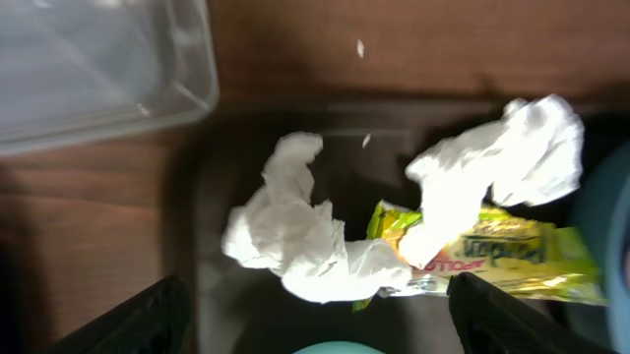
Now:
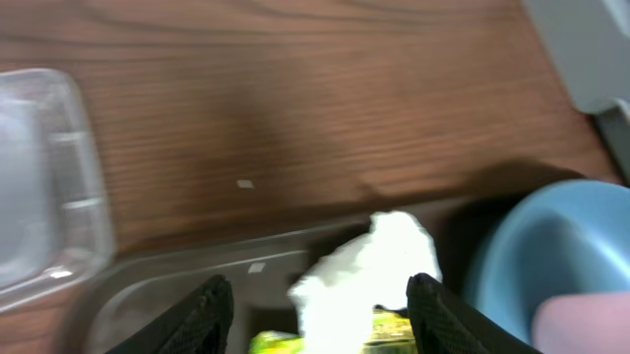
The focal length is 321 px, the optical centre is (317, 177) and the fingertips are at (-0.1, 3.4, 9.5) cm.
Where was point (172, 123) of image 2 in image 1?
out of view
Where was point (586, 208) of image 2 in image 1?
out of view
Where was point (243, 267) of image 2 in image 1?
[355, 137]
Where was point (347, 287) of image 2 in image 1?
[475, 171]
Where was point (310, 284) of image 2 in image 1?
[430, 164]
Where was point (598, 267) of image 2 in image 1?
out of view
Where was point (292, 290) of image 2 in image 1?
[408, 167]
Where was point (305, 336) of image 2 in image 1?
[423, 213]
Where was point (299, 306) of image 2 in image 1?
[421, 183]
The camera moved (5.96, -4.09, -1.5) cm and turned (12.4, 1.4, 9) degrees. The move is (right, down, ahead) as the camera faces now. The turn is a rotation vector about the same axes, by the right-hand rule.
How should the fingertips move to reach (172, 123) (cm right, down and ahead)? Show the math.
Same point in image 1: out of view, so can't triangulate
Depth by eye ≈ 22.0 cm
Right of the camera = (x - centre x) × depth / focal length = (172 - 317) × 22.0 / 321 = -9.9 cm
Down from the camera = (y - centre y) × depth / focal length = (123 - 177) × 22.0 / 321 = -3.7 cm
Offset = (right, down, depth) - fingertips = (-9.9, -3.7, 22.0) - (-0.1, 3.4, 9.5) = (-9.8, -7.1, 12.5) cm
Would closing now pinch that exact spot? no
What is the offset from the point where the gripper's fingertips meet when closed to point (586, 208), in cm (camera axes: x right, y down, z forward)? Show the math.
Same point in image 1: out of view, so can't triangulate
Depth by eye ≈ 22.4 cm
Right of the camera ≈ 19.0 cm
Down from the camera ≈ 2.2 cm
Offset = (right, down, depth) - fingertips = (19.0, 2.2, 22.4) - (-0.1, 3.4, 9.5) = (19.1, -1.2, 12.9) cm
Would closing now pinch that exact spot? no
